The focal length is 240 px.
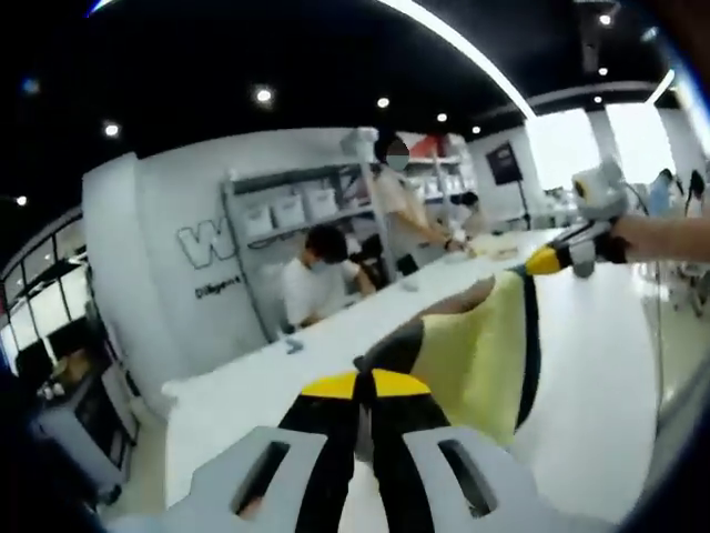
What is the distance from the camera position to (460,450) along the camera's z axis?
48 mm

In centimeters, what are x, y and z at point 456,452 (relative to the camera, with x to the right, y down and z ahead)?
(2.8, 5.3, 4.9)

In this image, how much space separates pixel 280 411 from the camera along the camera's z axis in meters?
0.220

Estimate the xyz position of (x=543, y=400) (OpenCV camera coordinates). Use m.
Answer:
(0.229, 0.166, 0.194)

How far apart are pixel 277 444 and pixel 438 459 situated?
4.6cm

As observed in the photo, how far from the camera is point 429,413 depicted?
0.069 meters

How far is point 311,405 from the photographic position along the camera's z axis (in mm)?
77

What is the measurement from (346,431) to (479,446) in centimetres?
4.4

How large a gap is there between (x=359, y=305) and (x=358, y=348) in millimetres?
96

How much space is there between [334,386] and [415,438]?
0.046m

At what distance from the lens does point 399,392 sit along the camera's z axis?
0.084 metres

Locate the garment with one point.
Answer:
[477,355]

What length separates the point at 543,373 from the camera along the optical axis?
9.11 inches

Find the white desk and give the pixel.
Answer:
(277,372)

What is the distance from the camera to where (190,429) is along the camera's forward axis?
0.172 metres

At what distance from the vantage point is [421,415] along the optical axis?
0.068 m
